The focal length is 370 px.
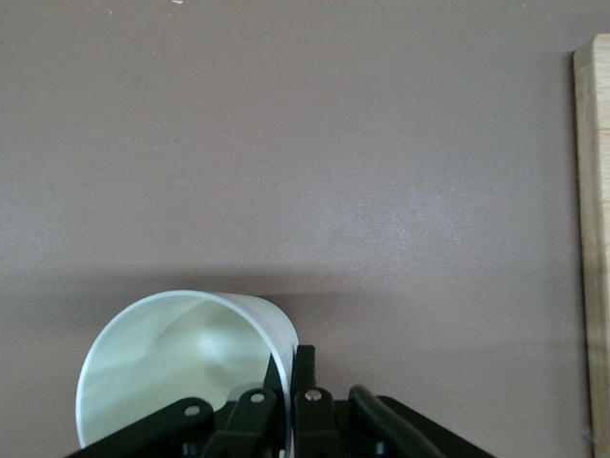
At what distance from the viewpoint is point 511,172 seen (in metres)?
0.206

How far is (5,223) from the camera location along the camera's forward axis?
20.2cm

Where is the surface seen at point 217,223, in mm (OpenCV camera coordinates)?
(-48, -3, 203)

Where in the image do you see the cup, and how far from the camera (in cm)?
[180, 356], 18.5 cm

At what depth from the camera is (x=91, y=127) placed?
20.7cm

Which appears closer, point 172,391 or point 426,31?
point 172,391

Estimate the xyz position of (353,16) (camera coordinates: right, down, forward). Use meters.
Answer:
(0.028, -0.122, 0.213)

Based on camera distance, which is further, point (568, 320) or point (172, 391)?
point (568, 320)

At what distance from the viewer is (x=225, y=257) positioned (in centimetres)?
20.1

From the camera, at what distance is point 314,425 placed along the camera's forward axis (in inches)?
3.92

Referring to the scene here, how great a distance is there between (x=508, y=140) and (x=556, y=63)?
0.054 metres

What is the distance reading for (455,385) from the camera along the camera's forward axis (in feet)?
0.642

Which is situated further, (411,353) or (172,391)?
(411,353)

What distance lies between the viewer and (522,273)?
20.1 centimetres

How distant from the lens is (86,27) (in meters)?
0.212

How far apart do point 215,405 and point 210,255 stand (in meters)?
0.078

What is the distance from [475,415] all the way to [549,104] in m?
0.176

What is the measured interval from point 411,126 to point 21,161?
217mm
